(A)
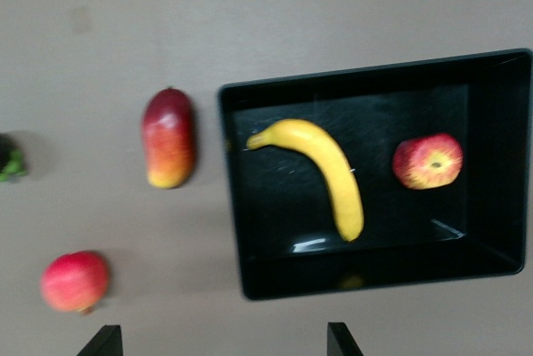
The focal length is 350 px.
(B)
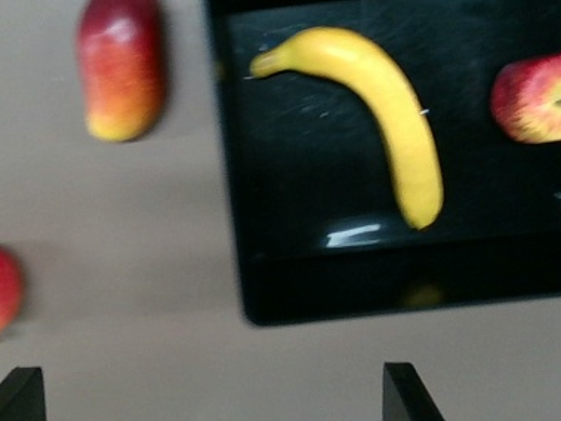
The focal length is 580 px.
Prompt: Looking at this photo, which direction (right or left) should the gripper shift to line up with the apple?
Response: right

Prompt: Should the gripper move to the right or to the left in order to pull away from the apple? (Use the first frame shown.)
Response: left

